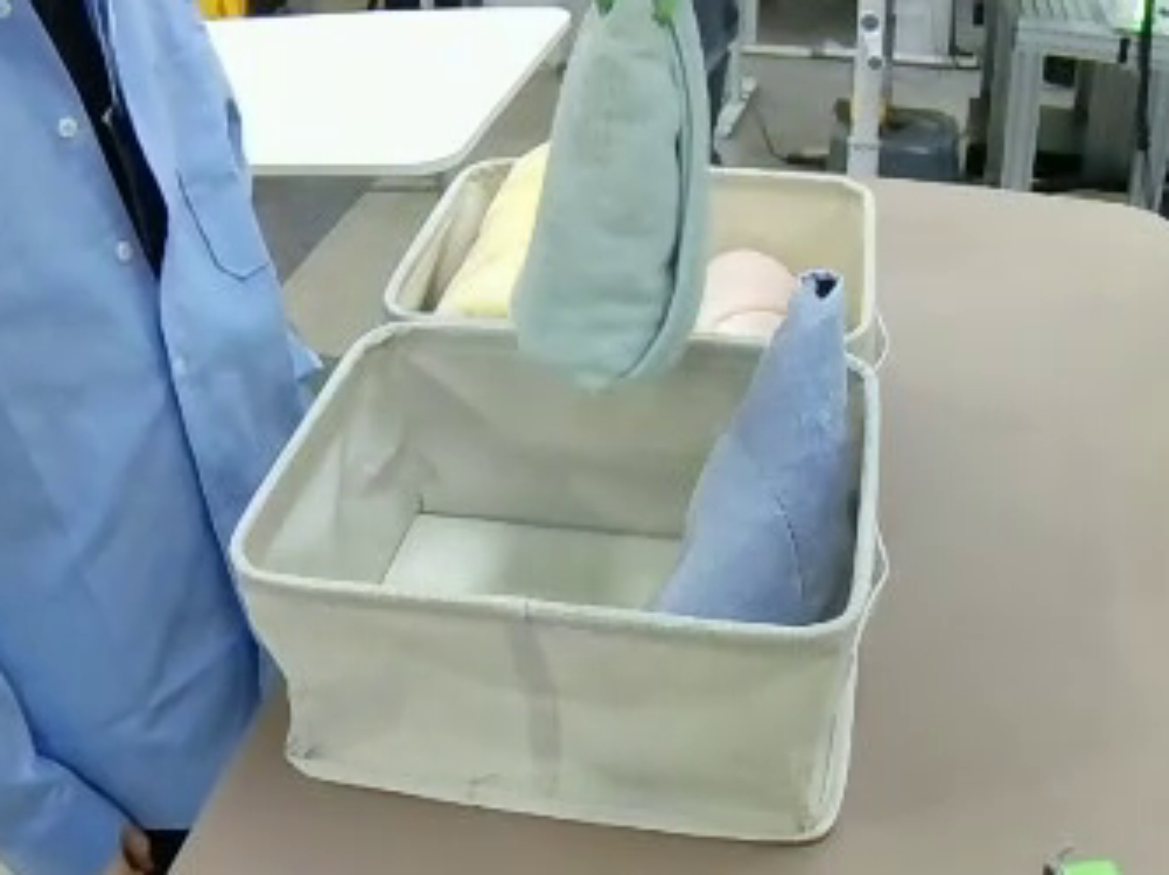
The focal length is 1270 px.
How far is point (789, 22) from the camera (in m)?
4.526
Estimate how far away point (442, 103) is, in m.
1.407
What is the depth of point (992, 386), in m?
0.870
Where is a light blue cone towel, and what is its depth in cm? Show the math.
Pixel: (607, 302)
Endpoints: (557, 109), (707, 144)
Span in pixels = sqrt((707 - 557)^2 + (144 - 109)^2) = 154 px
True span ≈ 5.9 cm
Distance from the camera = focal length * true span / span in pixels = 1270 * 5.9 / 154 = 48.7 cm
